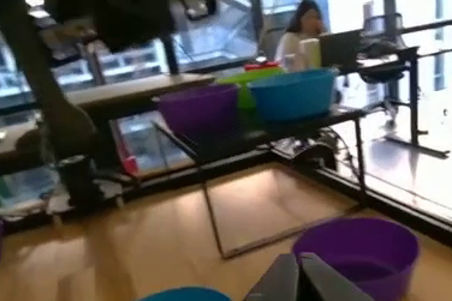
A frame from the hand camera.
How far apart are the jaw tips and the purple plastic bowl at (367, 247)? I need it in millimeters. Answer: ~320 millimeters
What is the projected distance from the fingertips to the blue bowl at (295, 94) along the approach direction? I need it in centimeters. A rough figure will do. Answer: ~39 centimeters
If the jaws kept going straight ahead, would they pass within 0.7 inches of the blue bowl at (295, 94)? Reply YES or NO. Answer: NO
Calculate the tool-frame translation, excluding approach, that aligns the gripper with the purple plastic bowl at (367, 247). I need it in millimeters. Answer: 99 millimeters right; 133 millimeters down
